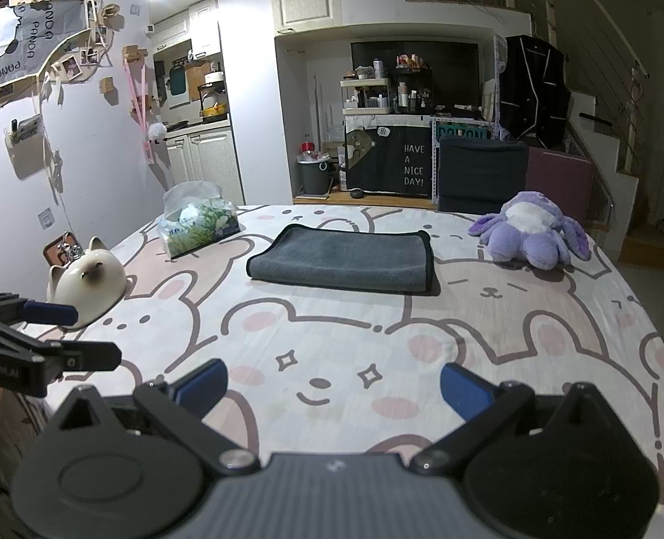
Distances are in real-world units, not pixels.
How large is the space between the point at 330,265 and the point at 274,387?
242mm

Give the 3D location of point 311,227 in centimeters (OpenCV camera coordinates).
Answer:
(-4.1, -8.5, 66.8)

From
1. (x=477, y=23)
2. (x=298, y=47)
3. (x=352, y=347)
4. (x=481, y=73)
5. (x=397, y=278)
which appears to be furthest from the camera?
(x=298, y=47)

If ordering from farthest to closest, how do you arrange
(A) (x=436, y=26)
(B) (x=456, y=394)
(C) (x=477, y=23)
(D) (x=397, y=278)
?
(A) (x=436, y=26) > (C) (x=477, y=23) > (D) (x=397, y=278) > (B) (x=456, y=394)

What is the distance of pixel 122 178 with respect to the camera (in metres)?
1.04

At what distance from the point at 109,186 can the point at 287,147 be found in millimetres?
1463

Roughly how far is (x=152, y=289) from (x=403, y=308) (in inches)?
17.42

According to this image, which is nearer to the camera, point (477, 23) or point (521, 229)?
point (521, 229)

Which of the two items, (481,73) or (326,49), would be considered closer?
(481,73)

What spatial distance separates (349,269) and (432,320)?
0.15 metres

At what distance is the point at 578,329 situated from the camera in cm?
36.3

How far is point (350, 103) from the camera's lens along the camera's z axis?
2.06m

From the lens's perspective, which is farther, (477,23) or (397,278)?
(477,23)

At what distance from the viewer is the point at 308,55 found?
7.278 feet

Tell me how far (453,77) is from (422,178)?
2.756ft

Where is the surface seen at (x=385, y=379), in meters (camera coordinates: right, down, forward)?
(0.059, 0.120, 0.342)

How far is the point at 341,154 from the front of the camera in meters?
2.39

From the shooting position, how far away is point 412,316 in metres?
0.43

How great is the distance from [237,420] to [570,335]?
16.96 inches

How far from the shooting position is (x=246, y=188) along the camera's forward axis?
8.208 ft

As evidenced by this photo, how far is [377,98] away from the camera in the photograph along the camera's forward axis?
2008 mm

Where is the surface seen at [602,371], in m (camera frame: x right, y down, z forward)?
(0.338, 0.121, 0.294)

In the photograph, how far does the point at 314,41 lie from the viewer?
208.1 cm
